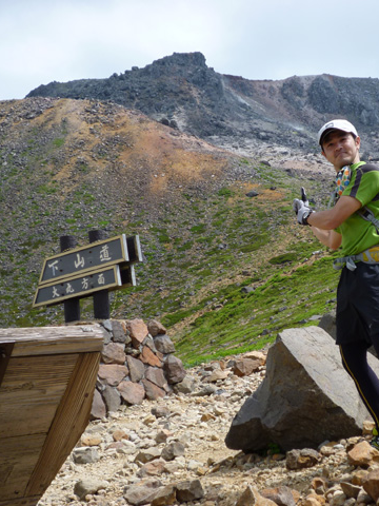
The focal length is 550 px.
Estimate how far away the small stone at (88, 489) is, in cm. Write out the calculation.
Endpoints: (76, 495), (106, 481)
Actual size ≈ 30.3 cm
Size in the image = √((106 - 76)² + (495 - 481)²) = 33 px
Distance from the camera = focal length · actual size / size in the image = 550 · 30.3 / 33 = 505.0 cm
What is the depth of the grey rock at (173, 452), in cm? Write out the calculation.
Endpoints: (161, 456), (184, 445)
Actual size ≈ 26.4 cm
Size in the image = √((184 - 161)² + (456 - 445)²) = 25 px
Distance from the camera = focal length · actual size / size in the image = 550 · 26.4 / 25 = 580.8 cm
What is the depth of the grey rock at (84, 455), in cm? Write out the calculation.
Endpoints: (71, 456), (100, 455)
Actual size ≈ 32.2 cm
Size in the image = √((100 - 71)² + (456 - 455)²) = 29 px
Distance from the camera = focal length · actual size / size in the image = 550 · 32.2 / 29 = 610.7 cm
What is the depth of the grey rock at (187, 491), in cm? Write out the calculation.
Endpoints: (175, 494), (203, 489)
Actual size ≈ 20.5 cm
Size in the image = √((203 - 175)² + (494 - 489)²) = 28 px
Distance from the camera = focal length · actual size / size in the image = 550 · 20.5 / 28 = 402.7 cm
